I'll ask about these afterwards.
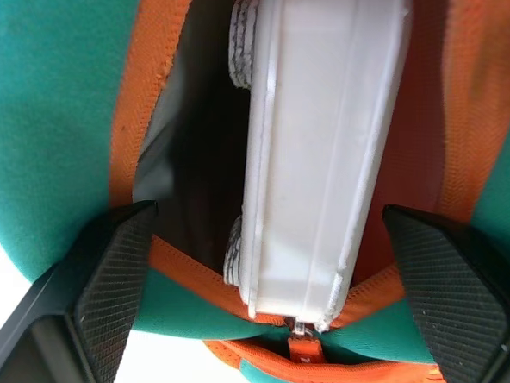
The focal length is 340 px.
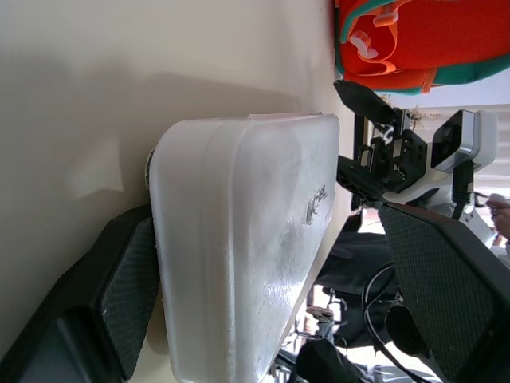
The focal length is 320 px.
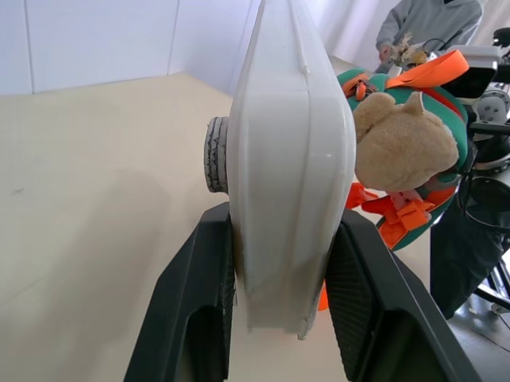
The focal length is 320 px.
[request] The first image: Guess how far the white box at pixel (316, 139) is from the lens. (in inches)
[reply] 2.7 inches.
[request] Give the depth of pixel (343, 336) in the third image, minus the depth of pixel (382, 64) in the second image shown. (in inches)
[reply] -10.3 inches.
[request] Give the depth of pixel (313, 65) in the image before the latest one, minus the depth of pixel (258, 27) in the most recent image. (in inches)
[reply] 6.6 inches.
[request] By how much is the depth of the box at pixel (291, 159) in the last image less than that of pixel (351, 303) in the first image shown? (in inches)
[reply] 1.4 inches.
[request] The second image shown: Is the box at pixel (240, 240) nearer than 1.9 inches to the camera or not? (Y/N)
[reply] N.
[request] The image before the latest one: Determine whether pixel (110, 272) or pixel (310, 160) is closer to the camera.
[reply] Pixel (110, 272).
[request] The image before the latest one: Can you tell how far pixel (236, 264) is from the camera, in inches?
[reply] 2.9 inches.
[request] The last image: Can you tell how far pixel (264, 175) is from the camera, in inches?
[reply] 2.5 inches.
